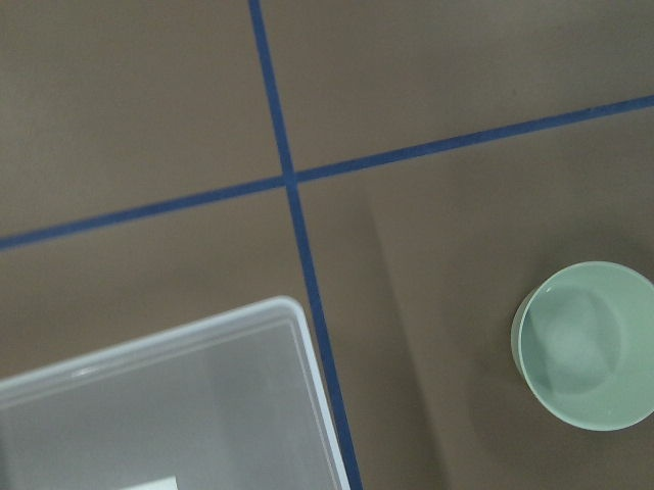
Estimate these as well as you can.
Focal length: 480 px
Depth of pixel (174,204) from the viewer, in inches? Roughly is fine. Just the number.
16
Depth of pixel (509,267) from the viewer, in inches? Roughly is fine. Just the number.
16
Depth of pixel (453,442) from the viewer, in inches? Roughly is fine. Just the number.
15
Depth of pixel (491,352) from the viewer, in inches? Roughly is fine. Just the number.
15
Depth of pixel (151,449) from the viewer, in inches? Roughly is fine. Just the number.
15
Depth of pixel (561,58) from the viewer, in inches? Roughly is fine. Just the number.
16
